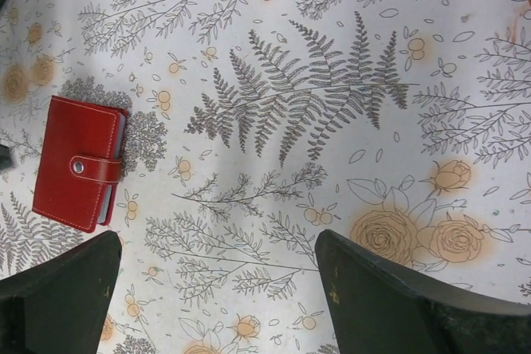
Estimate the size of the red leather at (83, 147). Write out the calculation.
Physical size ≈ 10.3 cm
Edges: (69, 226), (91, 105)
Size in the image = √((91 − 69)² + (226 − 105)²) = 123 px
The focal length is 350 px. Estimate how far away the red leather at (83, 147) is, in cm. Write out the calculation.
Distance = focal length × physical size ÷ size in the image = 350 × 10.3 ÷ 123 = 29.3 cm
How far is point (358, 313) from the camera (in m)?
0.105
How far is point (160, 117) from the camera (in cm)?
28.4
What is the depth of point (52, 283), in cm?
9.0
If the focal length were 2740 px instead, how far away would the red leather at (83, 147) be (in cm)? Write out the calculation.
Distance = focal length × physical size ÷ size in the image = 2740 × 10.3 ÷ 123 = 229.4 cm
